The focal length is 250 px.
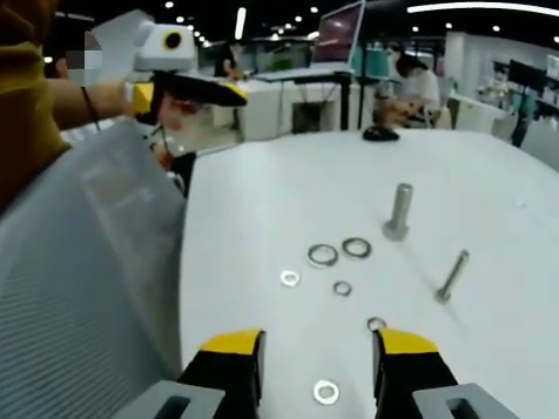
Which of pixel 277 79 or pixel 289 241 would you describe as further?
pixel 277 79

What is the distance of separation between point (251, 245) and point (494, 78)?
3.795 metres

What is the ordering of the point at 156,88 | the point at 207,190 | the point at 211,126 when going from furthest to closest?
1. the point at 211,126
2. the point at 207,190
3. the point at 156,88

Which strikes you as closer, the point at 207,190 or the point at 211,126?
the point at 207,190

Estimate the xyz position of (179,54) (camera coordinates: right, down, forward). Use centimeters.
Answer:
(-13.4, -19.8, 25.7)

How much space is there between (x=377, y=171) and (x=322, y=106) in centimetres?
195.9

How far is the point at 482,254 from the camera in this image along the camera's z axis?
230 mm

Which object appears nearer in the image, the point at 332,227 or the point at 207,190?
the point at 332,227

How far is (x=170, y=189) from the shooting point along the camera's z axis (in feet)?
1.214

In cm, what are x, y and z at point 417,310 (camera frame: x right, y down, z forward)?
(12.3, 9.1, 18.7)

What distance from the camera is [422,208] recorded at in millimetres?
324

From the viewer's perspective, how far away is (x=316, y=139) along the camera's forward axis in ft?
2.003

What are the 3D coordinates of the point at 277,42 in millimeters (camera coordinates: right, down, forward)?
(-126, -3150, 3963)

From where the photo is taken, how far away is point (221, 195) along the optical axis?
395 millimetres

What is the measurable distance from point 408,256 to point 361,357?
0.133 m

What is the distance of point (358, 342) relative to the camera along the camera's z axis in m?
0.172

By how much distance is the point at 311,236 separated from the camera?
29.1cm

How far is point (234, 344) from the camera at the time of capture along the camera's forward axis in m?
0.089

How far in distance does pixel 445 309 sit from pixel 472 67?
4399 millimetres

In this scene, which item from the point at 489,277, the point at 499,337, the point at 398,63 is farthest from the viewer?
the point at 398,63

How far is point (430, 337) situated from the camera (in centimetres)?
16.1

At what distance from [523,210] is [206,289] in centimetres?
53.0

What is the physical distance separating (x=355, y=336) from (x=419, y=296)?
0.257 feet
